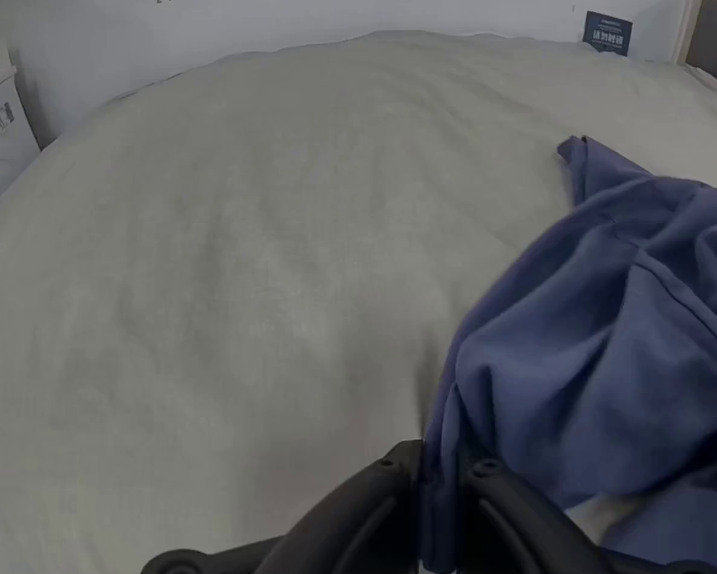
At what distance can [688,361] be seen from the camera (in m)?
0.08

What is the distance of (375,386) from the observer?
0.13 meters

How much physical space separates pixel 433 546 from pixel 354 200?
18.1cm

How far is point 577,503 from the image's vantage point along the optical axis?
0.09m

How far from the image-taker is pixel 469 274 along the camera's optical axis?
15.7cm

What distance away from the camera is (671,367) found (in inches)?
3.21

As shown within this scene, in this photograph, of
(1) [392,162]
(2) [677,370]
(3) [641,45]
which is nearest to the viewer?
(2) [677,370]

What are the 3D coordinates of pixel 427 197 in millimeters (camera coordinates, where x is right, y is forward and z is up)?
(40, 200, 54)

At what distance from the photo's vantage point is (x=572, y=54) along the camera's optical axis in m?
0.53

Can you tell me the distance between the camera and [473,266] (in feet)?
0.52

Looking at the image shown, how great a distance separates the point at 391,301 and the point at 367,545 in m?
0.11

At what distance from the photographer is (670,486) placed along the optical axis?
2.88 inches

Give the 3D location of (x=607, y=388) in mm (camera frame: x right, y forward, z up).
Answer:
(82, 90, -35)

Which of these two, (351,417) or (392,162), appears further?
(392,162)

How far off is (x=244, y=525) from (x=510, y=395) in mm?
106

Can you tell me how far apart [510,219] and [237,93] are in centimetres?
44.6

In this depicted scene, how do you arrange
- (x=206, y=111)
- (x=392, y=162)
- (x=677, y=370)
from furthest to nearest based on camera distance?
(x=206, y=111), (x=392, y=162), (x=677, y=370)

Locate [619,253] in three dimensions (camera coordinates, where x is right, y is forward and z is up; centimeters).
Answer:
(11.4, 12.1, 1.7)

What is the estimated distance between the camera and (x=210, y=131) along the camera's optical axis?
1.114 feet

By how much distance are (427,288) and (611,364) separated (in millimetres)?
87

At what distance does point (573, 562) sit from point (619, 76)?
0.69 metres

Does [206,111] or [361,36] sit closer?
[206,111]

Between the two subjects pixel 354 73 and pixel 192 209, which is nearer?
pixel 192 209
